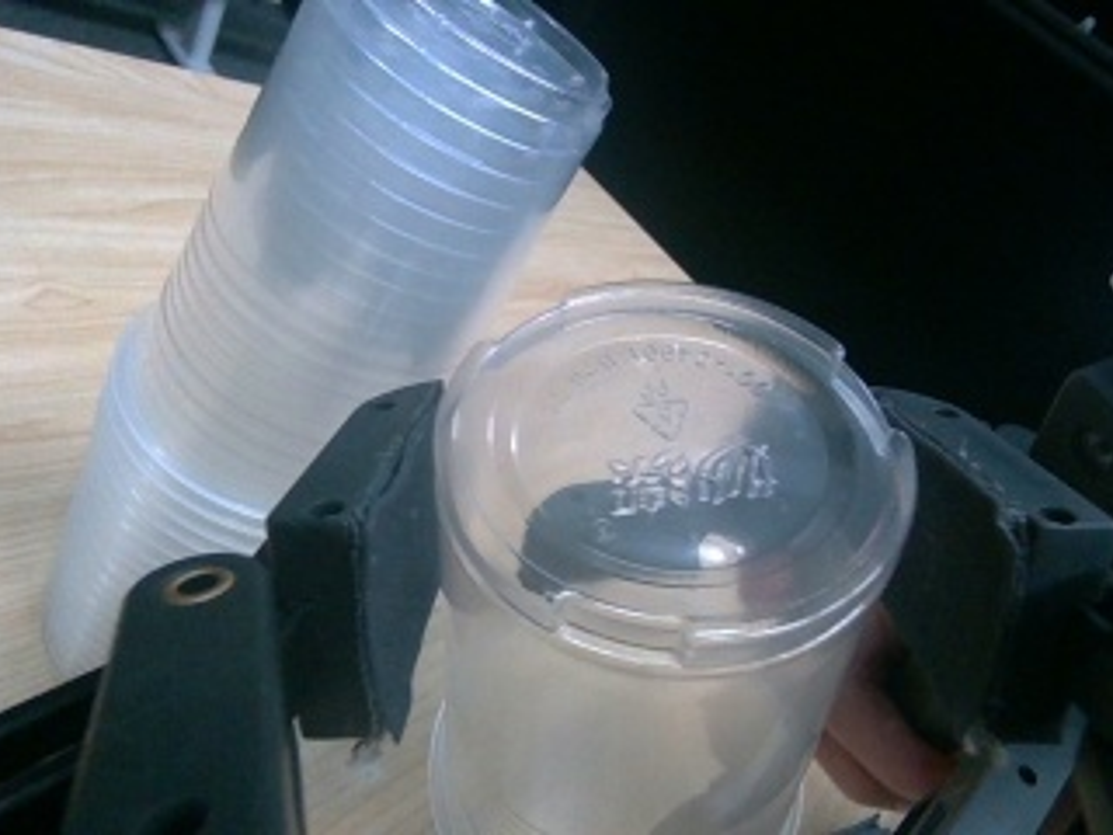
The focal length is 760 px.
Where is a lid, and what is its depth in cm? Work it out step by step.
Pixel: (673, 460)
Endpoints: (439, 474), (913, 474)
Span in pixels = 913 - 439 = 474 px
True span ≈ 5.3 cm
Depth = focal length * true span / span in pixels = 760 * 5.3 / 474 = 8.5 cm
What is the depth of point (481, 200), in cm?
12.0
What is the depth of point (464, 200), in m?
0.12
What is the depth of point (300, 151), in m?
0.12
